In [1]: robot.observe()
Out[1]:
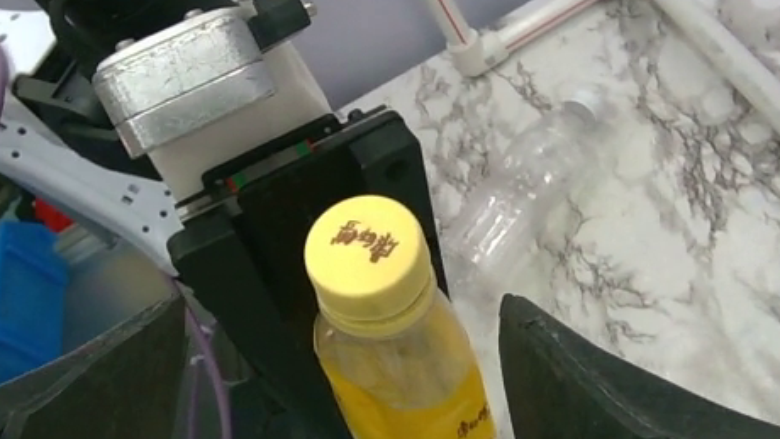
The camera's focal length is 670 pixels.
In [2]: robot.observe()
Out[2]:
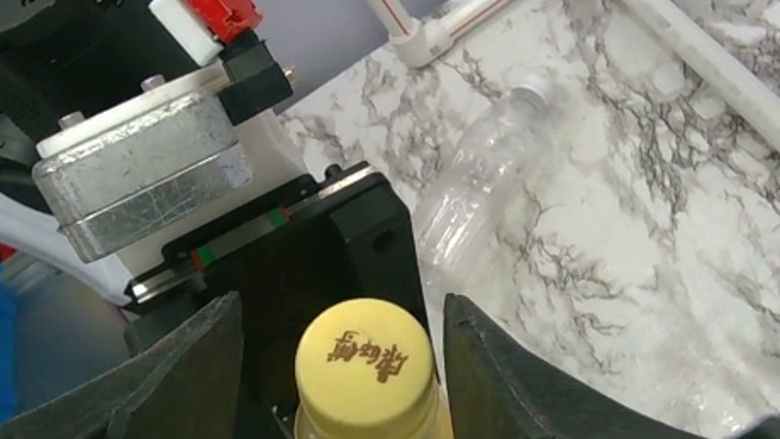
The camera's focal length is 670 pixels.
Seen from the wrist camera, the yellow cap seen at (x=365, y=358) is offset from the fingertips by 0.2 in to the right.
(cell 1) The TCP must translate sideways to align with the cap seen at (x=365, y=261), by 0.2 in to the right.
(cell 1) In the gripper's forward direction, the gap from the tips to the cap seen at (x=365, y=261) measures 0.5 in.
